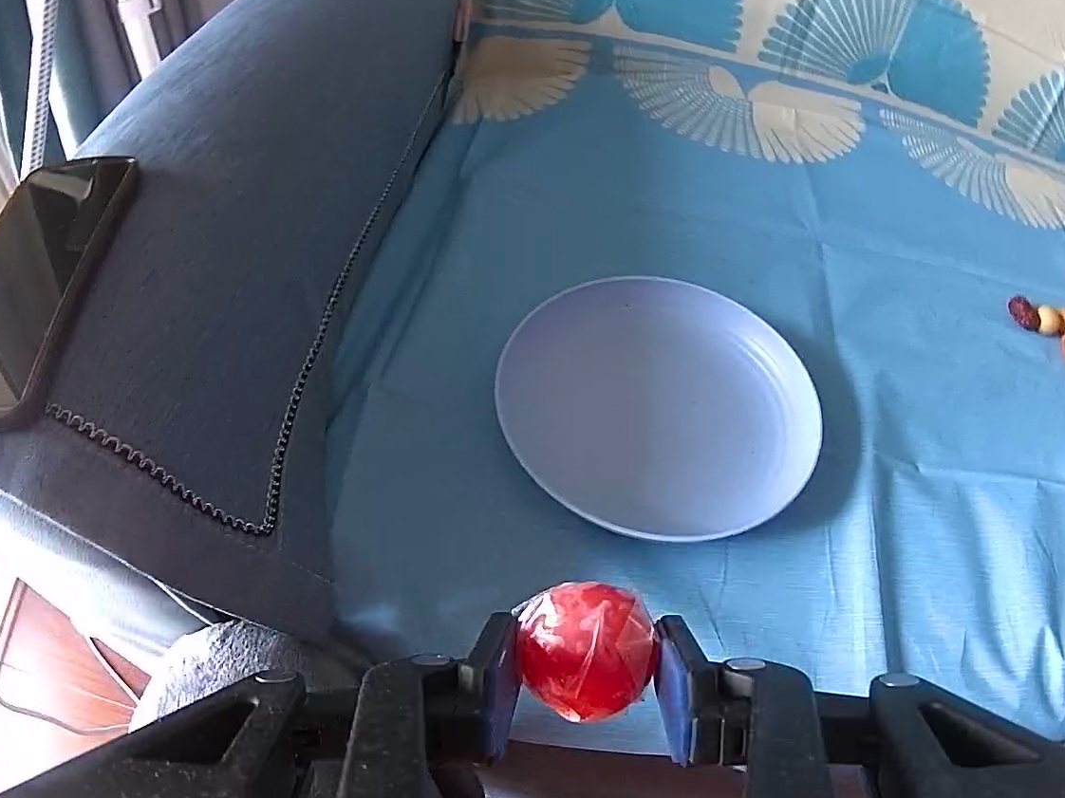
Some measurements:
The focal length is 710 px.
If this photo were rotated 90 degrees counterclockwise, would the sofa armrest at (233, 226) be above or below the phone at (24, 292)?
above

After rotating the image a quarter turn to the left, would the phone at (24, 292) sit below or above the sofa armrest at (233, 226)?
below

